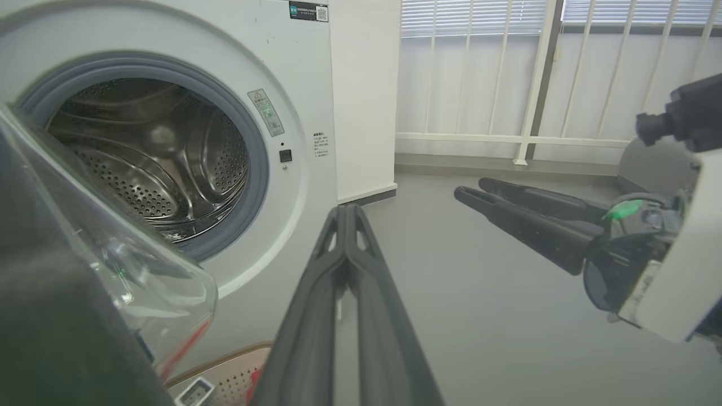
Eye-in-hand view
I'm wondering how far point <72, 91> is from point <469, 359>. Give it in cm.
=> It comes to 87.2 cm.
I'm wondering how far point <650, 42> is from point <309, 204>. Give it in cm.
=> It comes to 182.0 cm.
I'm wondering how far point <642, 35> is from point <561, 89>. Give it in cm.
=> It comes to 40.6 cm.
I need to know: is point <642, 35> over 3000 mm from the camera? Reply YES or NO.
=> NO
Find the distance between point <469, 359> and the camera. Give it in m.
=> Looks like 0.642 m.
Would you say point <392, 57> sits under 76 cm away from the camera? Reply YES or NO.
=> NO
